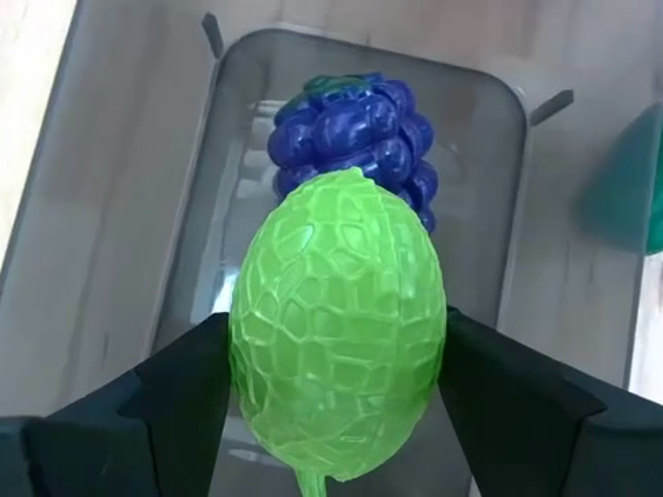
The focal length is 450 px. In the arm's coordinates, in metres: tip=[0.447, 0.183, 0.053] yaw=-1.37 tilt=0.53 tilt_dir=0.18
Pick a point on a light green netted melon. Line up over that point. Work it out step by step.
Light green netted melon: at (336, 325)
Spot straight below the gripper: (330, 331)
Offset right in the picture ≈ -0.002 m
Offset up in the picture ≈ 0.001 m
Picture right, in the arm's axes = (cos(yaw), sin(yaw)) = (cos(-1.37), sin(-1.37)) = (0.199, -0.980)
Picture up, in the arm's axes = (-sin(yaw), cos(yaw)) = (0.980, 0.199)
Move = offset right · picture right + offset up · picture up = -0.002 · (0.199, -0.980) + 0.001 · (0.980, 0.199) = (0.001, 0.002) m
Target = tip + move = (0.447, 0.183) + (0.001, 0.002) = (0.448, 0.185) m
Length of the move = √(0.001² + 0.002²) = 0.002 m
Lined up to begin with (within 0.02 m)? 0.002 < 0.02, so yes
